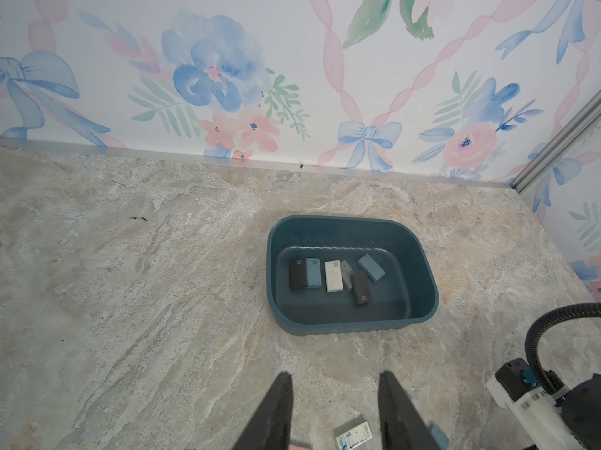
Relative to my fingertips, how far to the side is the storage box @ (353,325)? 19 millimeters right or so.
how far left or right do the fingers have to go to be in line with the paper-sleeved eraser @ (353,437) Something like 18 millimeters right.
Find the depth of the storage box @ (353,325). The camera is 316 millimeters from the storage box @ (353,325).
How far must the jaws travel forward to reach the level of the paper-sleeved eraser @ (353,437)? Something like 106 millimeters.
Please report the up or down distance, in the wrist camera image, between the gripper's pointing line and the paper-sleeved eraser @ (353,437). 244 millimeters down.
